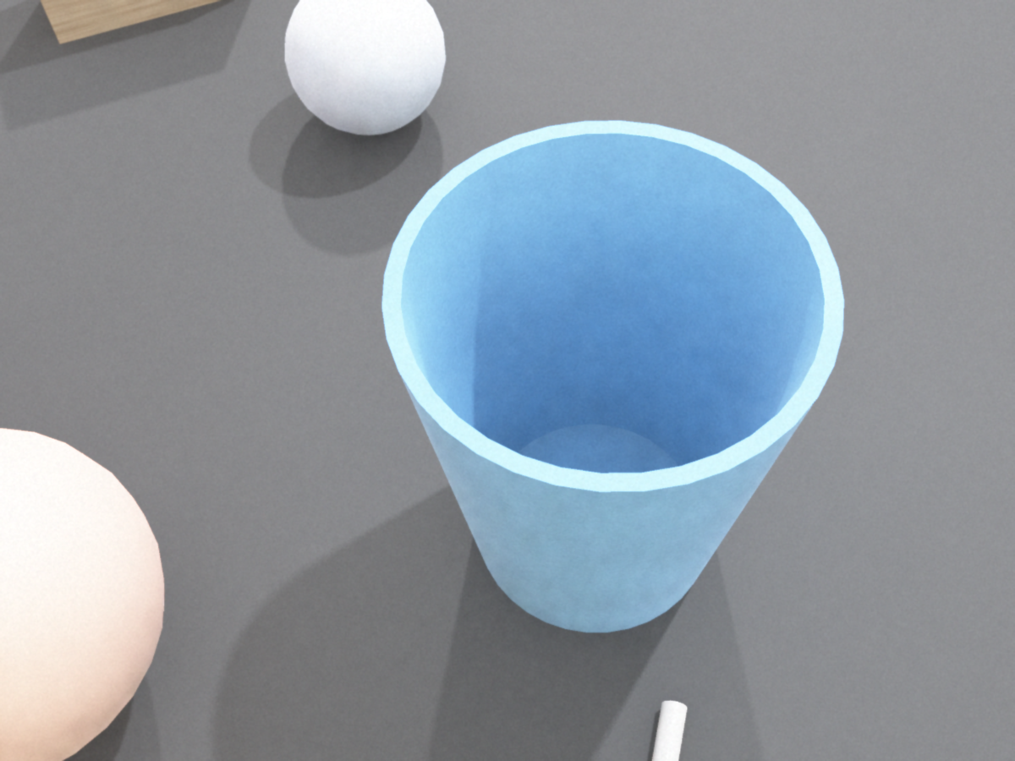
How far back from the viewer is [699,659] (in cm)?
24.8

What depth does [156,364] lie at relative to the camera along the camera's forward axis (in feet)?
0.959

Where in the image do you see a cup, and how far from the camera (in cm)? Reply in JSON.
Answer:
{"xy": [609, 354], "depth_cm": 25.6}

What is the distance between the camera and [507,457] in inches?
6.92

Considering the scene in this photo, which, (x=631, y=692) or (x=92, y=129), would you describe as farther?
(x=92, y=129)

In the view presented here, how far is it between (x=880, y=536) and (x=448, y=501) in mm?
96

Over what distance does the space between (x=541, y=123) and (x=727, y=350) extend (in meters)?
0.125

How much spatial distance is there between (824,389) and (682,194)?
0.088 metres

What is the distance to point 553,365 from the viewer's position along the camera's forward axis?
257mm

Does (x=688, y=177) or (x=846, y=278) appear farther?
(x=846, y=278)

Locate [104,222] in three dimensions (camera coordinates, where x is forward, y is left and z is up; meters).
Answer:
(0.317, 0.108, 0.042)

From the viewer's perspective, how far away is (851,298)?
0.297m

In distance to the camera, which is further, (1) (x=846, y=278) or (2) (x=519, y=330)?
(1) (x=846, y=278)

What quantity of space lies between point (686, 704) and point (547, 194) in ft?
0.355

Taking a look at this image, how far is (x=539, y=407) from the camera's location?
0.265m

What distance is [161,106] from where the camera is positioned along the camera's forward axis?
0.340 metres

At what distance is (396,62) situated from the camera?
301mm

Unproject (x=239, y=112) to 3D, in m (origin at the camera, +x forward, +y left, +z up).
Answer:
(0.338, 0.076, 0.077)
